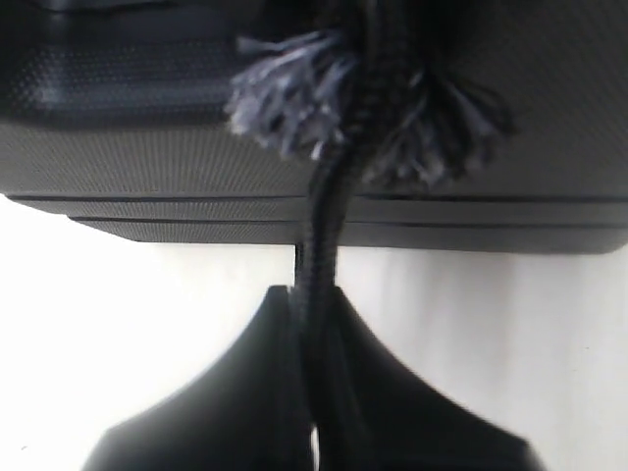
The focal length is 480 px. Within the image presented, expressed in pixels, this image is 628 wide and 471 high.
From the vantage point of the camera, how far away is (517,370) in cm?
25.1

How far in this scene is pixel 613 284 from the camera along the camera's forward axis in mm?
245

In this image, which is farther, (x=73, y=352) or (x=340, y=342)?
(x=73, y=352)

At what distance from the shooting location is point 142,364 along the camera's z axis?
0.32 meters

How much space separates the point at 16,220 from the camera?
372mm

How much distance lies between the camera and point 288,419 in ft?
0.20

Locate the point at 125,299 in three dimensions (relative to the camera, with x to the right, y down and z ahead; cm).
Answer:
(-12.7, 5.9, 33.0)

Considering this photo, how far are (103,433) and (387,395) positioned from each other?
0.31 metres

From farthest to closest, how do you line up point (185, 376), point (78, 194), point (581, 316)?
point (185, 376)
point (581, 316)
point (78, 194)

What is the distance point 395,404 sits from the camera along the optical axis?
66 millimetres

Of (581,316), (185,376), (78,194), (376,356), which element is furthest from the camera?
(185,376)

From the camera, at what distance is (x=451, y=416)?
6.3cm

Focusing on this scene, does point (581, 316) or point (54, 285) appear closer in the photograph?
point (581, 316)

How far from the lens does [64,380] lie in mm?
333

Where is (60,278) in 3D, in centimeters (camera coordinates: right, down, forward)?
(-18.1, 4.6, 35.0)

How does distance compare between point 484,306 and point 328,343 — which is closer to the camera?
point 328,343

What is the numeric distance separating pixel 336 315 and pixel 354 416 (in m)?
0.04

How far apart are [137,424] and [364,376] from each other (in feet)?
0.11

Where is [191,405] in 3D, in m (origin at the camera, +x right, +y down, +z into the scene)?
(-0.016, 0.025, 0.065)

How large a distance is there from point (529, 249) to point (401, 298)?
0.07 m

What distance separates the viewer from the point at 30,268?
35.9 centimetres

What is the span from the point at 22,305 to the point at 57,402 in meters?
0.08

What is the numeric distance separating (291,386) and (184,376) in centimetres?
25.9
